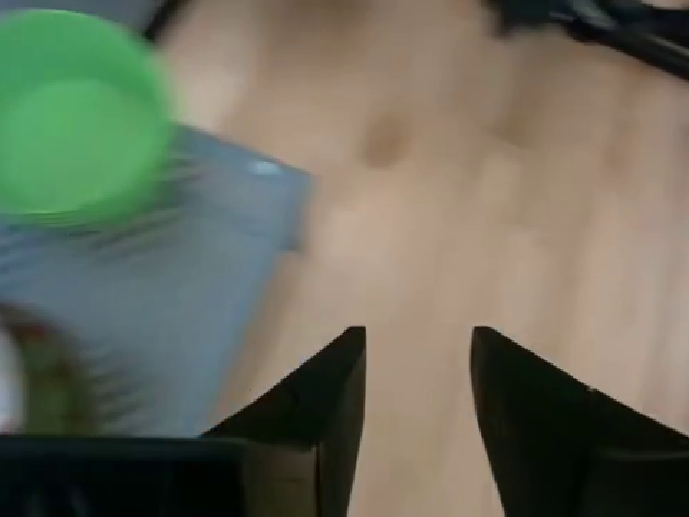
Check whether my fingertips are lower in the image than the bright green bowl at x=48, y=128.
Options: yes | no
yes

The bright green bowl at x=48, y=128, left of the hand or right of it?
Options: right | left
left

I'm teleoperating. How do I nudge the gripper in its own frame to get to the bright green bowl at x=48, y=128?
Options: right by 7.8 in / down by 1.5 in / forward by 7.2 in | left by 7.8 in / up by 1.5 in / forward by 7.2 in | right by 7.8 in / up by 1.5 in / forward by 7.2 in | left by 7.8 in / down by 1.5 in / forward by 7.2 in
left by 7.8 in / up by 1.5 in / forward by 7.2 in

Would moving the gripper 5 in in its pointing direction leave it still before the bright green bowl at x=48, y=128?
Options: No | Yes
Yes

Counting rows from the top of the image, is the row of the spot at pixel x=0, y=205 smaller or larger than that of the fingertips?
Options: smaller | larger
smaller

